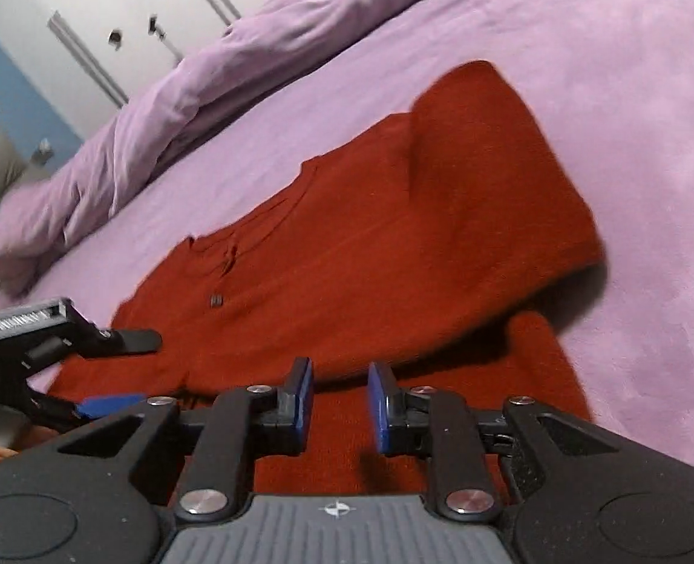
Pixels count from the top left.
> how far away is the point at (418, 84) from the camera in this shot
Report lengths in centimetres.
43.8
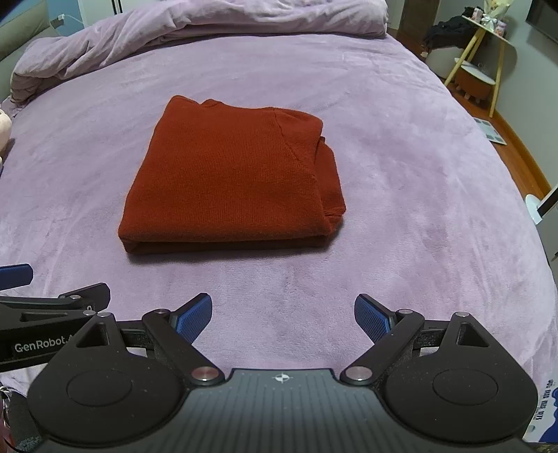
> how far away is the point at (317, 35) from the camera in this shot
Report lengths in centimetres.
65.9
